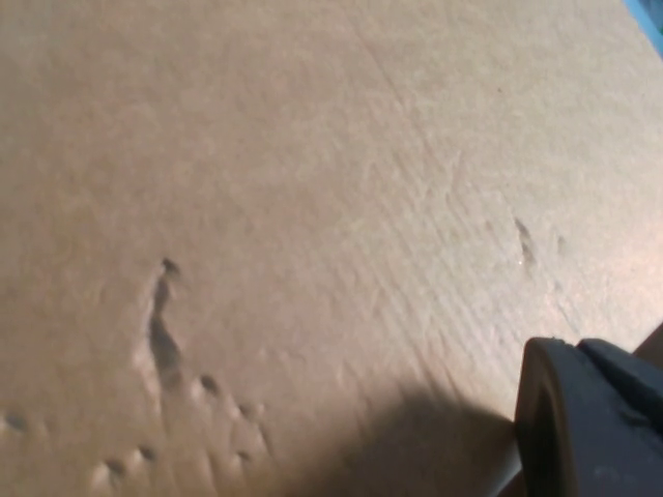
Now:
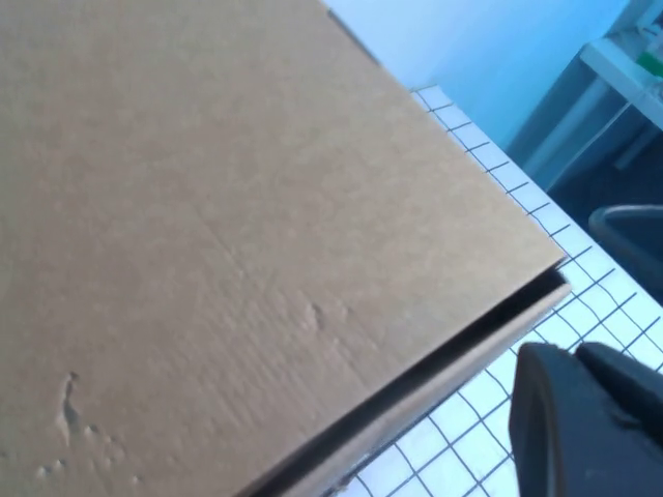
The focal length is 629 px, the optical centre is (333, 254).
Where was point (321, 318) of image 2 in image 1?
[529, 243]
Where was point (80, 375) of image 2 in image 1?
[181, 267]
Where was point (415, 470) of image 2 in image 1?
hidden
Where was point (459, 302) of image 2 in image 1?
out of view
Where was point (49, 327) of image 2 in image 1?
[125, 161]
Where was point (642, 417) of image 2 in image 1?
on the gripper
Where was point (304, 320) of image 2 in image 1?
[507, 241]
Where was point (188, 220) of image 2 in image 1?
[346, 33]
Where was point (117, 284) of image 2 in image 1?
[244, 110]
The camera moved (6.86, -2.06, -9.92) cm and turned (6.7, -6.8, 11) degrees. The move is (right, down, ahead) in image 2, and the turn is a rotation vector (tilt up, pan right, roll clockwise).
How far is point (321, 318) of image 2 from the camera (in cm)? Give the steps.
Match in image 1: (529, 243)
Lens distortion: small
Without the rotation = (529, 243) rotated by (-6.7, 6.8, -11) degrees = (616, 271)
Shift in x = 616 − 321 = 295 px
Pixels from centre = 616 − 333 = 283 px
Depth = (focal length × move right − pixels from centre × move ahead) / shift = (629 × 6.86 − 283 × (-9.92)) / 295 = (4314.94 − (-2807.36)) / 295 = 7122.3 / 295 = 24.1 cm
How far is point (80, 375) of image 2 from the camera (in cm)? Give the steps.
Match in image 1: (181, 267)
Lens distortion: small
Without the rotation = (181, 267) rotated by (-6.7, 6.8, -11) degrees = (269, 361)
Shift in x = 269 − 80 = 189 px
Pixels from centre = 269 − 333 = -64 px
Depth = (focal length × move right − pixels from centre × move ahead) / shift = (629 × 6.86 − (-64) × (-9.92)) / 189 = (4314.94 − 634.88) / 189 = 3680.06 / 189 = 19.5 cm
